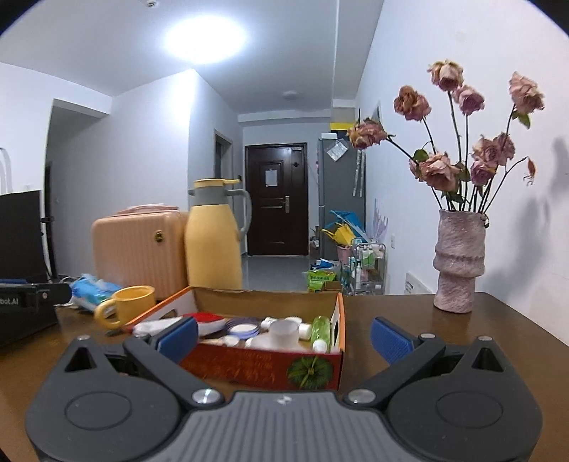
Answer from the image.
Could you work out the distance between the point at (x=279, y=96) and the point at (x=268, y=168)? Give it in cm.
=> Straight-line distance, the point at (x=279, y=96) to the point at (x=268, y=168): 143.4 centimeters.
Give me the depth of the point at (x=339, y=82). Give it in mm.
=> The range from the camera to the point at (x=339, y=82) is 2761 millimeters.
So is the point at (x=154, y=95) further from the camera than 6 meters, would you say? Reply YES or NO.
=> NO
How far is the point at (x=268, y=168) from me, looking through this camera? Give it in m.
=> The point at (x=268, y=168) appears at a camera distance of 4.710 meters.
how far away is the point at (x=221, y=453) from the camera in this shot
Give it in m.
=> The distance from the camera to the point at (x=221, y=453) is 0.038 meters.
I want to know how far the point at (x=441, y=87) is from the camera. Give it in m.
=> The point at (x=441, y=87) appears at a camera distance of 0.384 meters.
